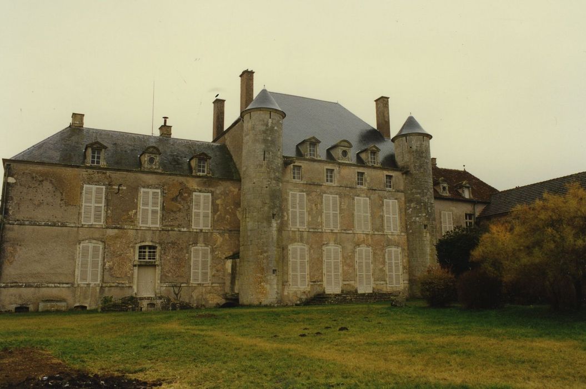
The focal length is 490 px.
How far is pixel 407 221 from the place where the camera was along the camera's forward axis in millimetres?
30609

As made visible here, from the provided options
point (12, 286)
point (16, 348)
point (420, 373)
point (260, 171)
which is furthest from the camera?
point (260, 171)

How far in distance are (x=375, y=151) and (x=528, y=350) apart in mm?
19882

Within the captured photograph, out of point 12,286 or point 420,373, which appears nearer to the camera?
point 420,373

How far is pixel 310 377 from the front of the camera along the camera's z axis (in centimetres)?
934

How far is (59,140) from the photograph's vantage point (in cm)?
2512

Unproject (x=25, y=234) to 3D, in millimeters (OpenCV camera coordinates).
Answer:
(-12227, 1814, 22547)

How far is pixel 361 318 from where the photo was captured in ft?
61.7

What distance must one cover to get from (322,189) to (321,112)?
6.97 meters

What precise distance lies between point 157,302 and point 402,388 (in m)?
17.7

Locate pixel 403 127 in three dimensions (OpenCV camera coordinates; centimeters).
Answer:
(714, -432, 3189)

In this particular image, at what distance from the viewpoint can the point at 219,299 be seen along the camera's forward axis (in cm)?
2578

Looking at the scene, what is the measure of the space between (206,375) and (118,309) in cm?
1473

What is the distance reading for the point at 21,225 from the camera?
2258 cm

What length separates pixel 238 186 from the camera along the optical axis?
2756cm

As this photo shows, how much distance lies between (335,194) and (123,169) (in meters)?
11.7

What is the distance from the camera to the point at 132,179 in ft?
82.3

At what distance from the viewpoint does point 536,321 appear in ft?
53.5

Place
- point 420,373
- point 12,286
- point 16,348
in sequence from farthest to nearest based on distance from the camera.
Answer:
point 12,286 > point 16,348 > point 420,373

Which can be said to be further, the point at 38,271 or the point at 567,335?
the point at 38,271

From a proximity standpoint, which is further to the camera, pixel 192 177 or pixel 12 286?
pixel 192 177

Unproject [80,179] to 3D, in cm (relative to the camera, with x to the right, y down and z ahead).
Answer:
(-1036, -74, 2403)

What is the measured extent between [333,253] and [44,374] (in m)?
20.0
